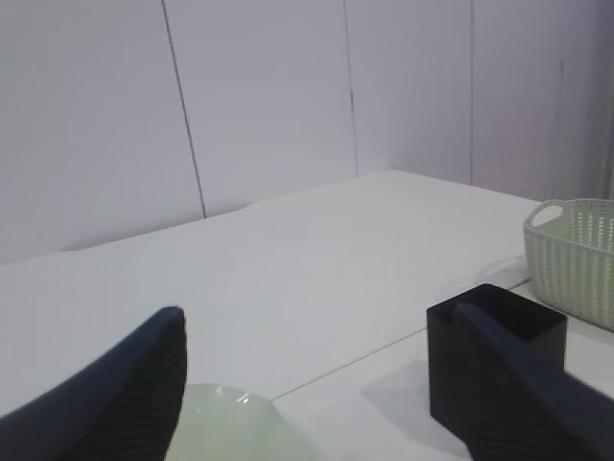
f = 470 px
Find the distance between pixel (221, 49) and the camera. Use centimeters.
89.3 cm.
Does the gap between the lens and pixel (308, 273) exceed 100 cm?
No.
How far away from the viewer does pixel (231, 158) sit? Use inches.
37.9 in.
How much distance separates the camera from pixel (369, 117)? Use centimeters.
110.2 cm.
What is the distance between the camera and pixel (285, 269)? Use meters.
0.705 m.
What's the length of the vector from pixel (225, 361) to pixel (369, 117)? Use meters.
0.746 m.
